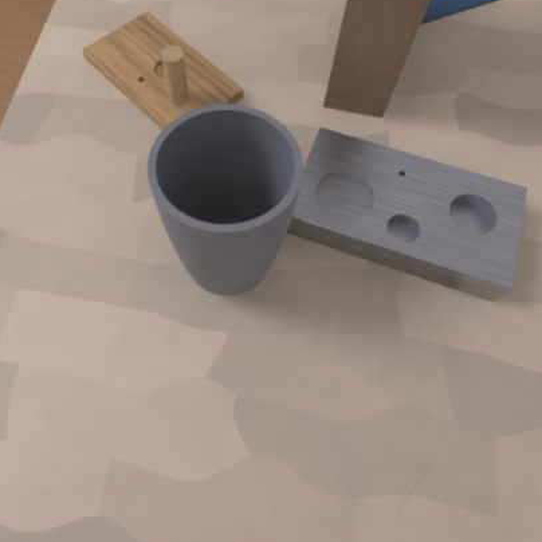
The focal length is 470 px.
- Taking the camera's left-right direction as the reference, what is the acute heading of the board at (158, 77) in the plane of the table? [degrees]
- 46°.
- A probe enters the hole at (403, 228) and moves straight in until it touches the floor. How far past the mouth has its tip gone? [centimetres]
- 0.9 cm.
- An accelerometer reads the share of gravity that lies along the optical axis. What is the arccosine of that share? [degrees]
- 24°.
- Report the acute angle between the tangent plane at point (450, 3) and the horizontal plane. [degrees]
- 0°.
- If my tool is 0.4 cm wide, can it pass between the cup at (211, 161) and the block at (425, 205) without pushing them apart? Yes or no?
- Yes.
